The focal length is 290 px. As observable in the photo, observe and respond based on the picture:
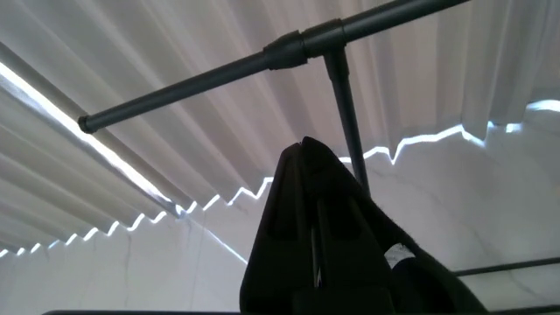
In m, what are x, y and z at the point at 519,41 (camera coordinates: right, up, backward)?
(0.854, 0.418, -0.992)

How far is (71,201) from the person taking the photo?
1.576 metres

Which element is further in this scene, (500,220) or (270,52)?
(500,220)

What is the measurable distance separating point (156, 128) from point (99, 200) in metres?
0.732

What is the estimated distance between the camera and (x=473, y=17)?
0.913 meters

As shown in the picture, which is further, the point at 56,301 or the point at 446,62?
the point at 56,301

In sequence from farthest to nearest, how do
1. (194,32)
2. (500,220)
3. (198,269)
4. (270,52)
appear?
(198,269), (500,220), (194,32), (270,52)

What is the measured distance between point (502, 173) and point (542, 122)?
0.320 metres

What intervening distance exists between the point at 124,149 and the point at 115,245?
75.4 centimetres

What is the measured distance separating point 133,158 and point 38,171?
1.553 ft

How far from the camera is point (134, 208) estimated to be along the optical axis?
167.0cm

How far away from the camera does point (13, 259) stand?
1.935 metres

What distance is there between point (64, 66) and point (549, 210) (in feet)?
6.011

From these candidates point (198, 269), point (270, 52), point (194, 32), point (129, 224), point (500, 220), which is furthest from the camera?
point (129, 224)

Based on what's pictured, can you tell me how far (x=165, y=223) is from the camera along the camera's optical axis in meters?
1.675

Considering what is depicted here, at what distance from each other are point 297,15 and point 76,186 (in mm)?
1397

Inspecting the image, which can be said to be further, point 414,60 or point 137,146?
point 137,146

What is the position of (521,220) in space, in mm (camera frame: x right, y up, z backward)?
(934, -234, -1079)

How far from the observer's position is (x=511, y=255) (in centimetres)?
103.0

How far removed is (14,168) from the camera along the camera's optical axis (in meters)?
1.334

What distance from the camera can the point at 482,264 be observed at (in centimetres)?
104.7

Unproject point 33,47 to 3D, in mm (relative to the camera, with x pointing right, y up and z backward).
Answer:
(-780, 360, -901)

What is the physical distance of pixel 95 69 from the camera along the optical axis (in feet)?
3.167
